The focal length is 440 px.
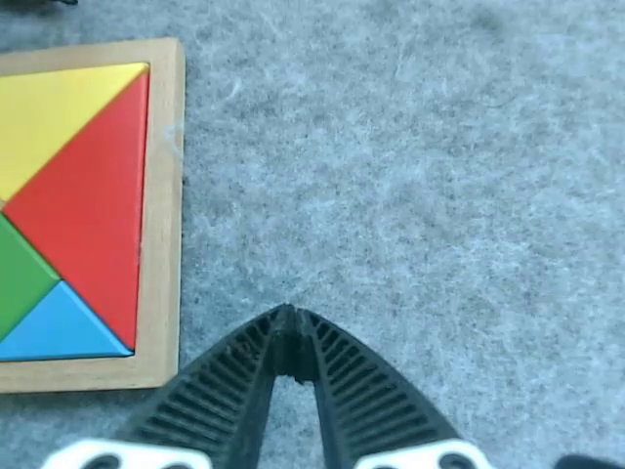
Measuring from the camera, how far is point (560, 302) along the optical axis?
0.438 ft

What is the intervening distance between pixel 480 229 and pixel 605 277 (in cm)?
3.9

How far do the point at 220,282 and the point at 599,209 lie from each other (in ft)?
0.401

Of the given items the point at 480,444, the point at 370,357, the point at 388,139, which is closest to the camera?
the point at 370,357

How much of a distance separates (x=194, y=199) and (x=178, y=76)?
1.71 inches

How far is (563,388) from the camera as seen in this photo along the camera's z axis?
5.03 inches

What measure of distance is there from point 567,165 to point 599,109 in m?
0.023

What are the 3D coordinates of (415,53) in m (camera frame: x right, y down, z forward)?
(0.032, -0.064, 0.156)

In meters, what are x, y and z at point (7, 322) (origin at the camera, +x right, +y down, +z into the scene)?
(-0.096, 0.027, 0.134)

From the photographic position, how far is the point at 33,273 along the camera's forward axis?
137mm

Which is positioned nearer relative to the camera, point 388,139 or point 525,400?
point 525,400

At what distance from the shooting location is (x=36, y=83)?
0.502 ft

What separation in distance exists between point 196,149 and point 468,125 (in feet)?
0.305

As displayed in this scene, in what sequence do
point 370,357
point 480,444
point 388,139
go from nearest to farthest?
point 370,357
point 480,444
point 388,139

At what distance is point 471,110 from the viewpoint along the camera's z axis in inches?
5.89

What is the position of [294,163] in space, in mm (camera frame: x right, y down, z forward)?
(-10, -24, 149)

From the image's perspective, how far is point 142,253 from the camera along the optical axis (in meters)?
0.137

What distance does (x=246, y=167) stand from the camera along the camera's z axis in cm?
15.0

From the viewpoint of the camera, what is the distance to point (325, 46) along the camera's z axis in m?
0.159

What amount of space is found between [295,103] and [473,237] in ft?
0.248

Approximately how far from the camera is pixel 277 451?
5.12 inches

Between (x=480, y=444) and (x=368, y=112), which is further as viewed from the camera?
(x=368, y=112)
